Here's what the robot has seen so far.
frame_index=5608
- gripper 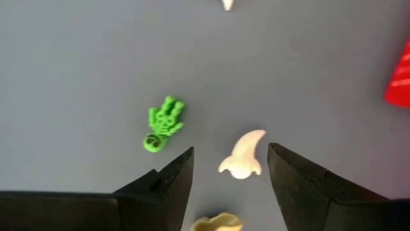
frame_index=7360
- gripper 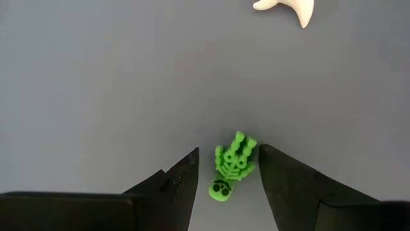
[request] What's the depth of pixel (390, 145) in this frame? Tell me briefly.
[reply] I'd estimate 4.0 inches.
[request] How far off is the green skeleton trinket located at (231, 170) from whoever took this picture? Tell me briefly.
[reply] It's roughly 3.8 inches from the lens.
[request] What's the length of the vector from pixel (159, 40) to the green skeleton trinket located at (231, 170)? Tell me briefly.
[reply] Around 3.0 inches, point to point.
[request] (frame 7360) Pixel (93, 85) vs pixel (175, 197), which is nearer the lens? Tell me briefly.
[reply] That's pixel (175, 197).
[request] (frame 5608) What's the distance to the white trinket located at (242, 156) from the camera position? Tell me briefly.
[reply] I'd estimate 4.7 inches.
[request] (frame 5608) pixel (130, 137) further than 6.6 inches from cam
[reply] No.
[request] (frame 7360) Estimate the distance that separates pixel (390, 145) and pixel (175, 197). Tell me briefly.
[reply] ~4.2 inches
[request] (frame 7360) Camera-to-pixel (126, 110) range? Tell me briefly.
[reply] Estimated at 4.6 inches.
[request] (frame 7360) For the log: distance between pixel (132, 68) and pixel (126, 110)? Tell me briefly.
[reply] It comes to 0.9 inches.
